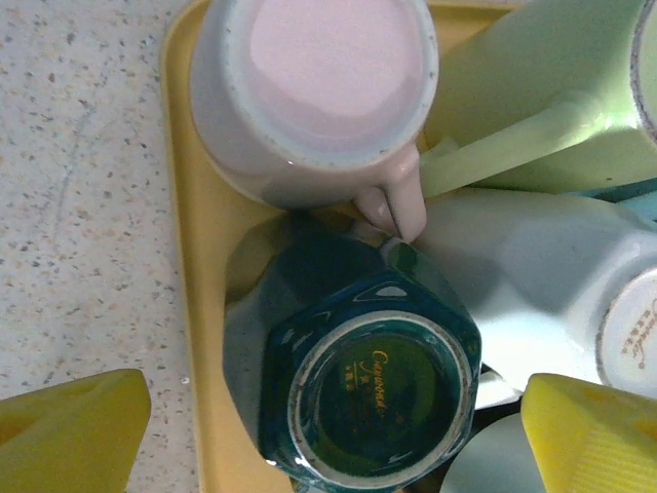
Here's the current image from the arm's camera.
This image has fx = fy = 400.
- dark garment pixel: Not found.
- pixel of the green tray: Not in this picture.
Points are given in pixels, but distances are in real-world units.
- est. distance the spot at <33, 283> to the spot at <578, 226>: 22 cm.
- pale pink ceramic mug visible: Yes.
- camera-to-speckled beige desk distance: 18 cm.
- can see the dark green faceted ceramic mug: Yes.
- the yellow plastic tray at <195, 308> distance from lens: 19 cm.
